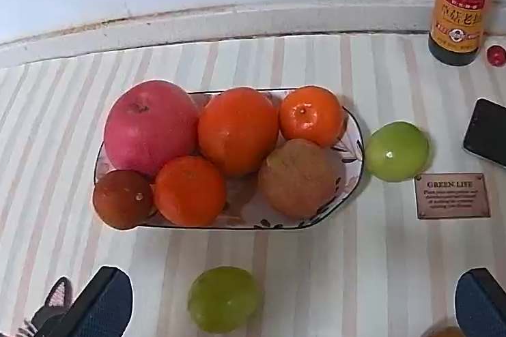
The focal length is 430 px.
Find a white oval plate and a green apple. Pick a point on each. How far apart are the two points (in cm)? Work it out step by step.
White oval plate: at (354, 138), depth ~ 40.2 cm
Green apple: at (396, 150), depth ~ 37.1 cm
Gap in the image plane ~ 3.6 cm
Depth gap = 40.2 - 37.1 = 3.1 cm
Straight-line distance = sqrt(gap in the image plane**2 + depth gap**2) = sqrt(3.6**2 + 3.1**2) = 4.8 cm
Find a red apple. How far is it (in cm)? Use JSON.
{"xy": [150, 125], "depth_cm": 36.1}
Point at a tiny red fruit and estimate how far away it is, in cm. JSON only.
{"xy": [497, 54], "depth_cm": 45.5}
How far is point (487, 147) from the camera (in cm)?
40.3
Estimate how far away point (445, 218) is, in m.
0.378
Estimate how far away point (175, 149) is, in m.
0.372
